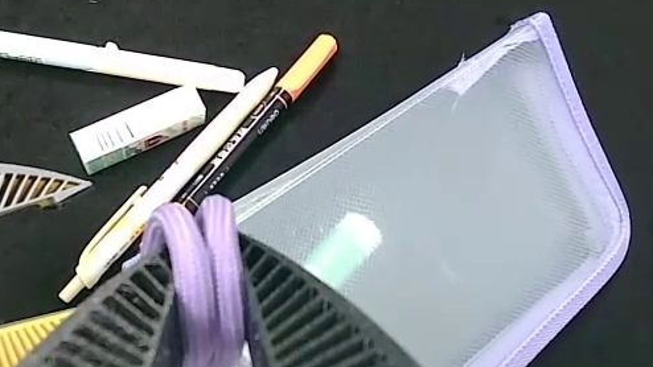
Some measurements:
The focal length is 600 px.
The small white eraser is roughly 0.8 inches across.
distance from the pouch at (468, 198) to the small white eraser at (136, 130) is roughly 6.3 inches
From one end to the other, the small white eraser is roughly 2.4 inches.
